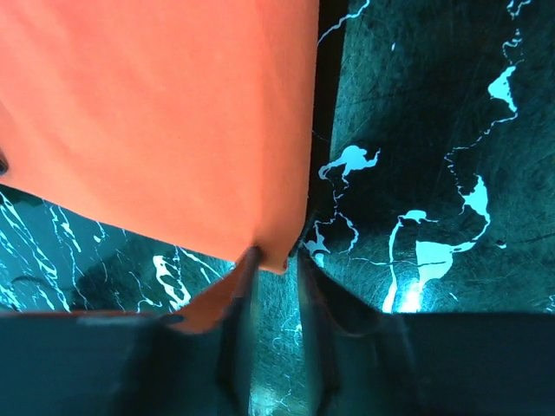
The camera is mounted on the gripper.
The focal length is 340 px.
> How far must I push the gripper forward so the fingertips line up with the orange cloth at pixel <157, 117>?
29 mm
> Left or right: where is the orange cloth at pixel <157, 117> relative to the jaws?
left
